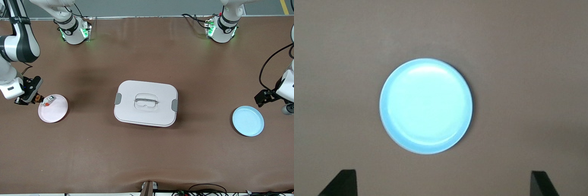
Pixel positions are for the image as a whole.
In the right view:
Camera distance of the blue plate @ (427,105), in cm? Answer: 58.2
sideways offset the blue plate @ (427,105) vs gripper
Use cm. Count right as positive. Answer: -5.9
